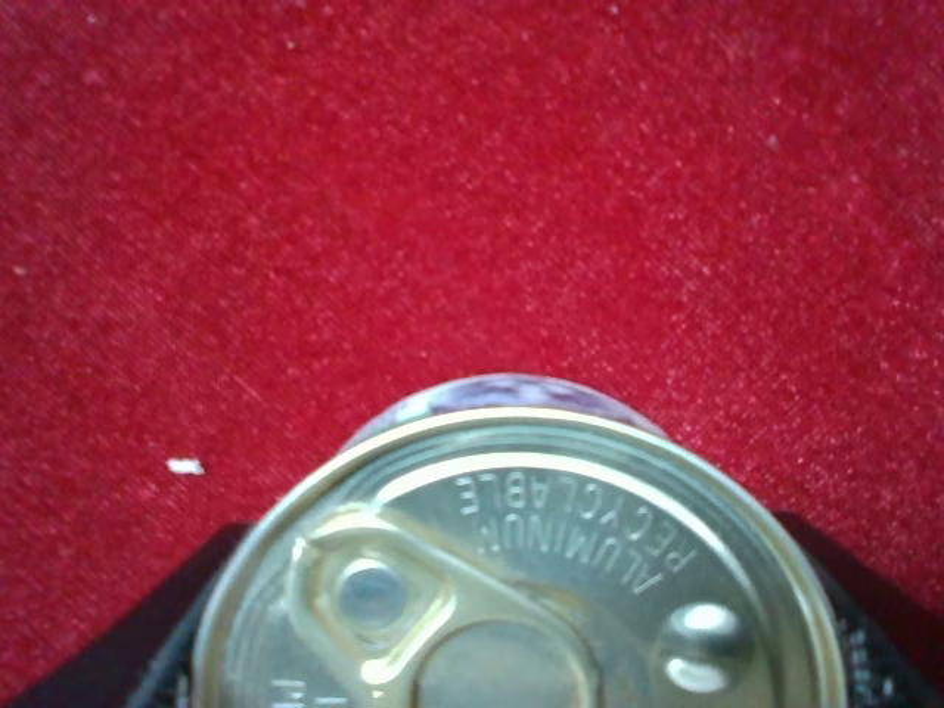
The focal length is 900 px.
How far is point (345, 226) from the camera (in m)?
0.12
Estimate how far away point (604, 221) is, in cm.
12.0
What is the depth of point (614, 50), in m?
0.12
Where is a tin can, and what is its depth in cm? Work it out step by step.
Location: (509, 545)
Edge pixels: (247, 541), (791, 541)
Size in pixels = 791 − 247 = 544 px
Actual size ≈ 5.2 cm
Depth = focal length × actual size / size in pixels = 900 × 5.2 / 544 = 8.6 cm
